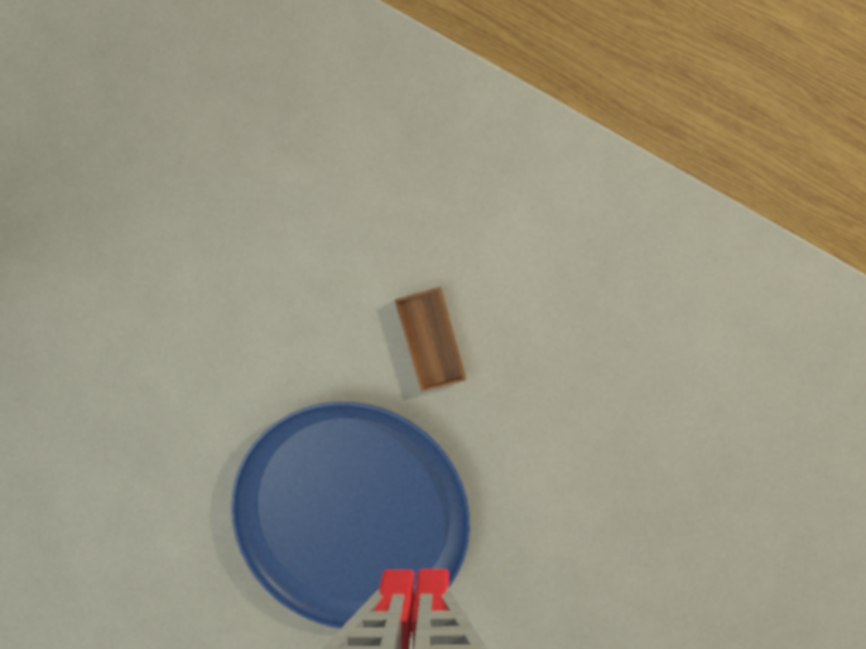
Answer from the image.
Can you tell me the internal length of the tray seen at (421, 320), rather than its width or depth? 6.5 cm
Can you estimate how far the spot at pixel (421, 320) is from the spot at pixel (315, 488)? 15.5 cm
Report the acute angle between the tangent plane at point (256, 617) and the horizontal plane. 0°
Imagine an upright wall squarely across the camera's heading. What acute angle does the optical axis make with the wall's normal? 80°
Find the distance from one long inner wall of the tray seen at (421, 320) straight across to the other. 3.0 cm
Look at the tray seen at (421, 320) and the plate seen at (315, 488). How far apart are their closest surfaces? 2.2 cm
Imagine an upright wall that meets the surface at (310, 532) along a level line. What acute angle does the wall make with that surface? 90°
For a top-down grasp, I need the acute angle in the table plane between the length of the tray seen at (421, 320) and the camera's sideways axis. 74°
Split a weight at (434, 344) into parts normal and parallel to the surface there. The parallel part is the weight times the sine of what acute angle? 0°
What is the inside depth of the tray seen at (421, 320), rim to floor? 0.8 cm
